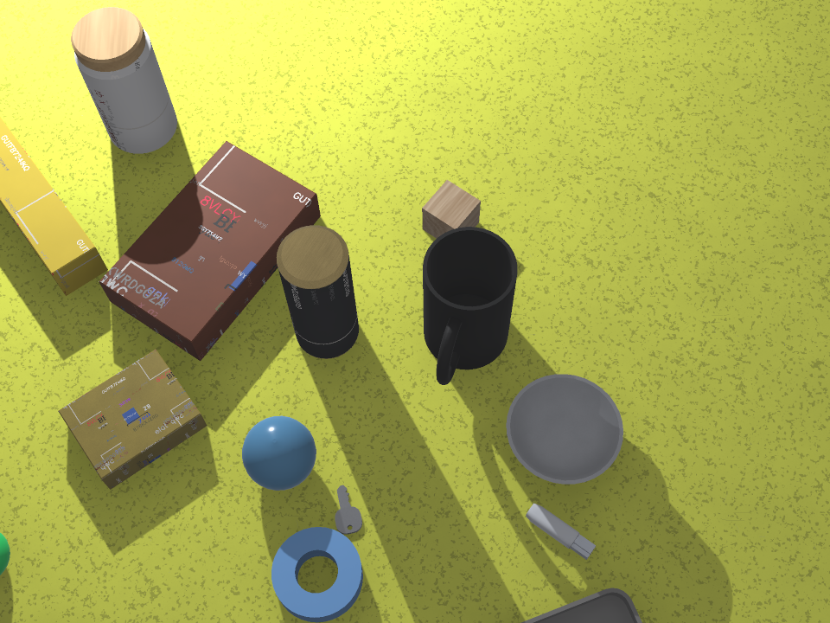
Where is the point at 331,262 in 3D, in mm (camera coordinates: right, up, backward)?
(-61, 35, -796)

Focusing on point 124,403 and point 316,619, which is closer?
point 316,619

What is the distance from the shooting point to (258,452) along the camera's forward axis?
2.683 ft

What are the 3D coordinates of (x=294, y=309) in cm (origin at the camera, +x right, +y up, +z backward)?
(-9.2, 0.2, -83.7)

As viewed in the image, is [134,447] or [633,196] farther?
[633,196]

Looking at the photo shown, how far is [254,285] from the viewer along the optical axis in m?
0.92

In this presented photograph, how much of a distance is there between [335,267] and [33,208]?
0.994 ft

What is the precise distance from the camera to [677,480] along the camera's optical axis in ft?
2.82

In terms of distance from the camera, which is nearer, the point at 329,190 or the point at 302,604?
the point at 302,604

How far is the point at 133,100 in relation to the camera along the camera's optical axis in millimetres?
929

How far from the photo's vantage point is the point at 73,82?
3.407 ft

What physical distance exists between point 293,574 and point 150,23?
566 mm

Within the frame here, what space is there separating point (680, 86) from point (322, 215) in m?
0.36

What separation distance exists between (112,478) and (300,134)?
35.7cm

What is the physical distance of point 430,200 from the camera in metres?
0.93

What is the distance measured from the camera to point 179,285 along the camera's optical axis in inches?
35.33

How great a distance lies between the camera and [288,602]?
80.2 centimetres
